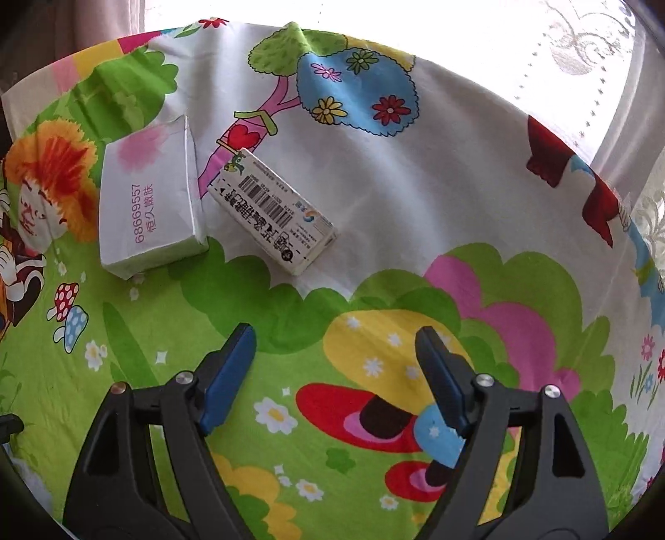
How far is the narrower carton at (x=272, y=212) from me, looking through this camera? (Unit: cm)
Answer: About 12.6 cm
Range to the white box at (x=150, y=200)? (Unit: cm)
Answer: About 11.2 cm
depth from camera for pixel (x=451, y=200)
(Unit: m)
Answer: About 0.140 m
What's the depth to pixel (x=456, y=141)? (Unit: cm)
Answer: About 13.6 cm
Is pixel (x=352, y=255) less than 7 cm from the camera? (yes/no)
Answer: No
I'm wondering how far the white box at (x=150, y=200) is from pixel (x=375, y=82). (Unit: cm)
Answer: About 16.5 cm
